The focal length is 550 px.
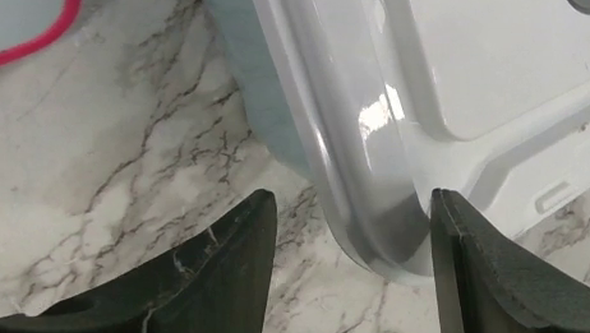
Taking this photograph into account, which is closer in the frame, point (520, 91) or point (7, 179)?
point (520, 91)

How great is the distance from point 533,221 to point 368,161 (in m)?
0.06

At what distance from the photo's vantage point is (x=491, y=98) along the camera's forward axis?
0.501 feet

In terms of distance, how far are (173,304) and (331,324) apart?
0.857ft

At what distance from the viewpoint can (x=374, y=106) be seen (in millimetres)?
140

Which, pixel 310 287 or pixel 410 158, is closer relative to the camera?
pixel 410 158

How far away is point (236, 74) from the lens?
0.27 metres

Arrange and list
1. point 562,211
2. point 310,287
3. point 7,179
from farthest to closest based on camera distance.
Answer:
point 562,211 → point 310,287 → point 7,179

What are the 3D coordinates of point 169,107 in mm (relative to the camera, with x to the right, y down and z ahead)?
(-58, -28, 274)

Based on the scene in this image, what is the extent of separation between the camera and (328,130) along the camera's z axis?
142 millimetres

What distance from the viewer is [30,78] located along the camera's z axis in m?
0.25

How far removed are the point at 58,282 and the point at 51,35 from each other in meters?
0.11

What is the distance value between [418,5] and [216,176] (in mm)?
172

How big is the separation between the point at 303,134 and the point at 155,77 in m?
0.15

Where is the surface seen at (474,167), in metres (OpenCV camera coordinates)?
(0.054, 0.001, 0.161)

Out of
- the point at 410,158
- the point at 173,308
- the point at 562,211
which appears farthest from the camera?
the point at 562,211

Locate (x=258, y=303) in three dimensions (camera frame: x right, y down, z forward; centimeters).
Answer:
(-0.7, 3.0, 12.7)

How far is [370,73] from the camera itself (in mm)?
138

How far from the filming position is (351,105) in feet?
0.45

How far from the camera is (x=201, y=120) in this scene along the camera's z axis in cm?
28.0

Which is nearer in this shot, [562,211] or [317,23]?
[317,23]

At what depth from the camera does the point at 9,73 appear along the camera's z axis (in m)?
0.25
